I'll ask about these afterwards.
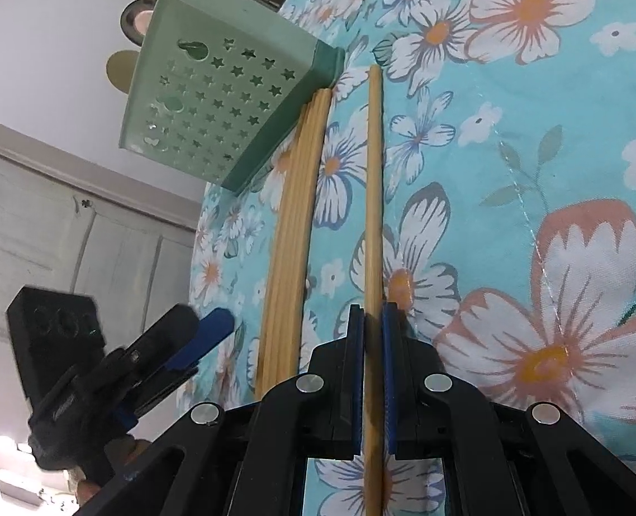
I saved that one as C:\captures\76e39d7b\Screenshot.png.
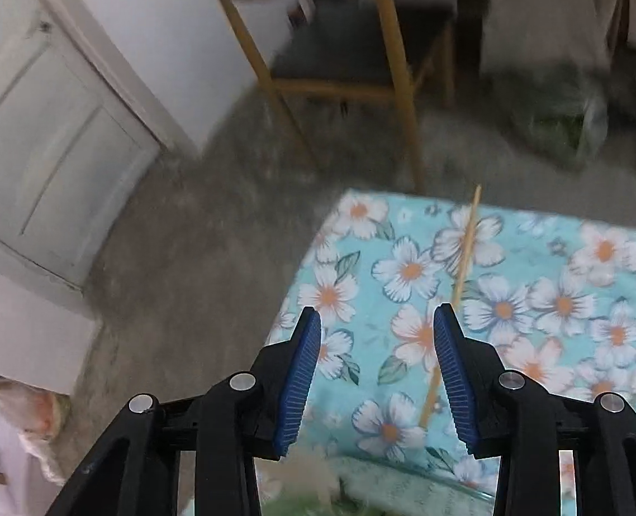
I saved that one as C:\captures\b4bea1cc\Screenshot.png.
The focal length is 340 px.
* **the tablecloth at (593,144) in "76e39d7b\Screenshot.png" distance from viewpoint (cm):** 6.2
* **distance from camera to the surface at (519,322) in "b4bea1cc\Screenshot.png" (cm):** 26.2
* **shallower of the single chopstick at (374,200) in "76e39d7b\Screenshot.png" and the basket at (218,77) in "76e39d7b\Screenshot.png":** single chopstick
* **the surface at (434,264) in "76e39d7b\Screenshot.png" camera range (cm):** 10.2
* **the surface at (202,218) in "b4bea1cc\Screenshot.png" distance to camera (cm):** 117.2
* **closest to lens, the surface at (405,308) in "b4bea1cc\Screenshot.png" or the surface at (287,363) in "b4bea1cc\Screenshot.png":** surface at (287,363) in "b4bea1cc\Screenshot.png"
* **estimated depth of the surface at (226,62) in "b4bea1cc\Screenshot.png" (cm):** 127.1
